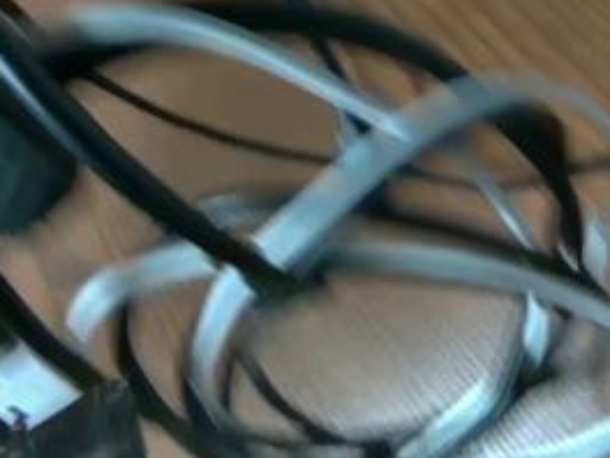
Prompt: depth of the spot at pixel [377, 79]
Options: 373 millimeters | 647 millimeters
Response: 373 millimeters

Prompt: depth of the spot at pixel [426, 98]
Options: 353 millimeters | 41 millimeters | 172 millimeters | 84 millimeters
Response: 353 millimeters

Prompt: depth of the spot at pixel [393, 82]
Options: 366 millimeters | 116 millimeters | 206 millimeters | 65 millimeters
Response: 366 millimeters

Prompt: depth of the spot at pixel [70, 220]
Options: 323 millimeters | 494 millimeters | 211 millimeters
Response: 494 millimeters

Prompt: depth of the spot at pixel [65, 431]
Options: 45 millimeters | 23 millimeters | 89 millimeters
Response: 89 millimeters

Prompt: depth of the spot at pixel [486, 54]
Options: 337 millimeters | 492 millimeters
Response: 337 millimeters

